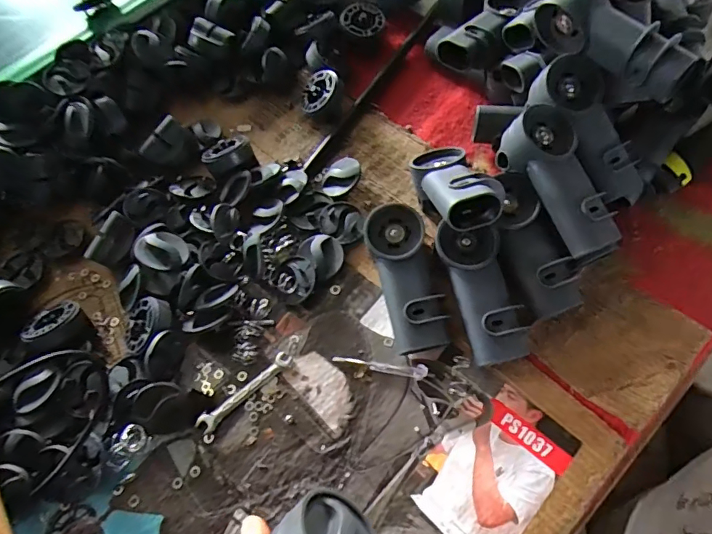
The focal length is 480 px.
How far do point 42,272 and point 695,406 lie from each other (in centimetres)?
113.5

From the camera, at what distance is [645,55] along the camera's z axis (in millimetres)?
464

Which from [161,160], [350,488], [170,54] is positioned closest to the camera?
[350,488]

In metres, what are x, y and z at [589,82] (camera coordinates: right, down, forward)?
(0.252, -0.200, 0.522)

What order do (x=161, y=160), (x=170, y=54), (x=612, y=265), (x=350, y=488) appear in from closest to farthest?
(x=350, y=488) → (x=612, y=265) → (x=161, y=160) → (x=170, y=54)

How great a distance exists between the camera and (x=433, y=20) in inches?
28.44

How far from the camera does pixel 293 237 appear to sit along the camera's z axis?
0.59 m

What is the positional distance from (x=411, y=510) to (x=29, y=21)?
3.170 ft

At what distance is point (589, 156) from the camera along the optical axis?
50.6 centimetres

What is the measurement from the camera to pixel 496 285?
50.8 centimetres

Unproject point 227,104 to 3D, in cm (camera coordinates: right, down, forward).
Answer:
(-18.8, -23.8, 70.6)

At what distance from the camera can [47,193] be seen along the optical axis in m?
0.66

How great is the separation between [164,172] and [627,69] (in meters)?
0.55

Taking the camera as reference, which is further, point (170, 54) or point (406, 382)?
point (170, 54)

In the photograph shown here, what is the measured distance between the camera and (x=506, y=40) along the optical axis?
602 millimetres

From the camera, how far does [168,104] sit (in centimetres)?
68.2

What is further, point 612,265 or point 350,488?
point 612,265

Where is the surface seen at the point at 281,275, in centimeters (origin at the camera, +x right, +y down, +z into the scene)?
(-8.7, 1.0, 56.2)

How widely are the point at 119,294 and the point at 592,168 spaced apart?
0.56 m

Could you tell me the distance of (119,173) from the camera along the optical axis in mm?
657

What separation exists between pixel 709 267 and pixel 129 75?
773 mm

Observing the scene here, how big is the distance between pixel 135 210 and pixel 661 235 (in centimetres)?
62.8

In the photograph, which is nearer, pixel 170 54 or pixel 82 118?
pixel 82 118
